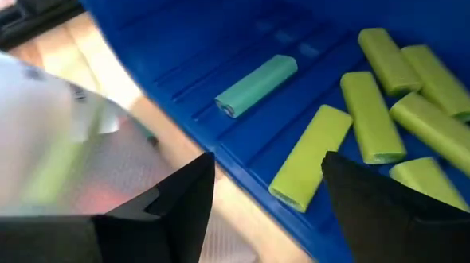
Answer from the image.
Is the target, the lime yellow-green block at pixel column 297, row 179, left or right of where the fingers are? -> right
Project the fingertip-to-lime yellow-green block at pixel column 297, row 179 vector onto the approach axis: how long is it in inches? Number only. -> 2.2
